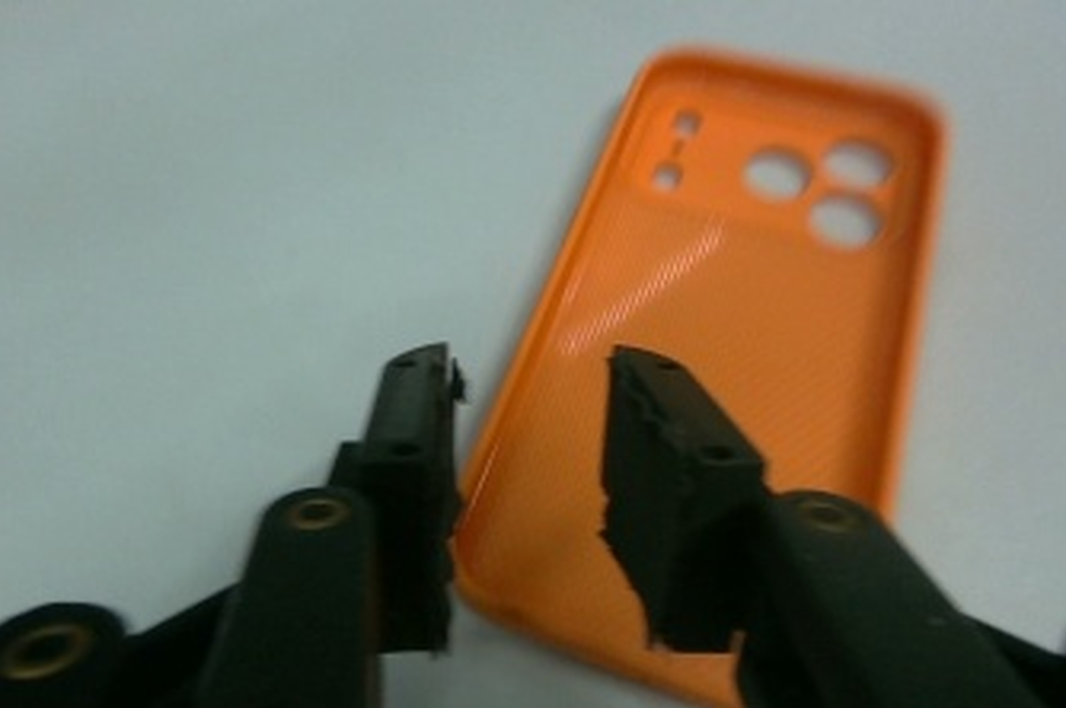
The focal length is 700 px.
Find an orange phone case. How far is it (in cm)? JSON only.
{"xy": [742, 263], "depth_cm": 16.1}
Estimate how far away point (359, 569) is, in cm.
6.4
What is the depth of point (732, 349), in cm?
15.1
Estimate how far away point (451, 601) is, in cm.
13.0
